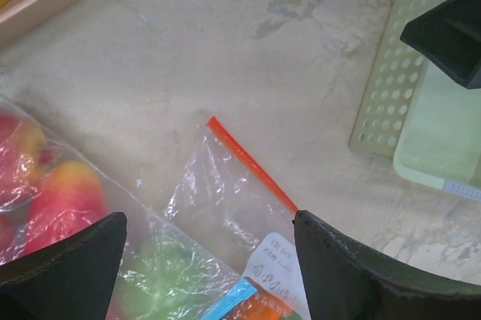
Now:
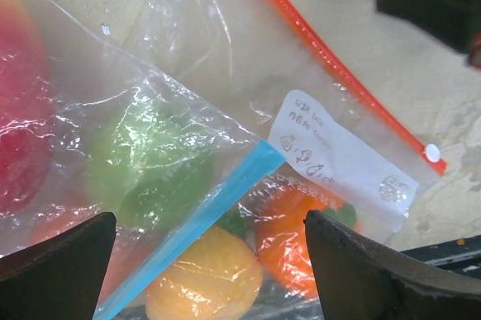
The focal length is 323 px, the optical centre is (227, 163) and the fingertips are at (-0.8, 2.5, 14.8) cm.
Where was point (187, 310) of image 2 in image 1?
out of view
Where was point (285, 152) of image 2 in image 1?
[255, 278]
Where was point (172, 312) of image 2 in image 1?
out of view
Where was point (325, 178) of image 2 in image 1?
[282, 290]
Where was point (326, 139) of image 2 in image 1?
[289, 266]
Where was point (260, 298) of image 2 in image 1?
out of view
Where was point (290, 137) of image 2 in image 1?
[260, 266]
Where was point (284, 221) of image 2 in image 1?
out of view
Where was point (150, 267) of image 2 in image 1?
out of view
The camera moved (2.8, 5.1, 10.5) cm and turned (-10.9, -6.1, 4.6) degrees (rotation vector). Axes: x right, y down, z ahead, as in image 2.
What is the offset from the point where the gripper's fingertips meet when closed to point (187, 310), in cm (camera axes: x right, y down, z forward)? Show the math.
In image 1: out of view, so can't triangulate
Depth ≈ 20.4 cm
Right of the camera = (x − centre x) × depth / focal length = (187 − 227) × 20.4 / 323 = -2.5 cm
Down from the camera = (y − centre y) × depth / focal length = (310 − 163) × 20.4 / 323 = 9.3 cm
From the fingertips = (right, down, depth) − fingertips = (-2.5, 9.3, 20.4) − (-0.8, 2.5, 14.8) = (-1.7, 6.8, 5.6) cm
Between the fingers? no
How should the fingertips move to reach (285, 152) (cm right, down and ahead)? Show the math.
In image 1: (255, 278)
Lens distortion: small
With the camera's turn undone = (255, 278) rotated by (10.9, 6.1, -4.6) degrees = (295, 210)
Shift in y = 210 − 152 = 58 px
Pixels from centre = 210 − 163 = 47 px
Depth = (focal length × move down − pixels from centre × move ahead) / shift = (323 × 5.1 − 47 × 10.5) / 58 = (1647.3 − 493.5) / 58 = 1153.8 / 58 = 19.9 cm
Right of the camera = (x − centre x) × depth / focal length = (285 − 227) × 19.9 / 323 = 3.6 cm
Down from the camera = (y − centre y) × depth / focal length = (152 − 163) × 19.9 / 323 = -0.7 cm
From the fingertips = (right, down, depth) − fingertips = (3.6, -0.7, 19.9) − (-0.8, 2.5, 14.8) = (4.4, -3.2, 5.1) cm
Between the fingers? no
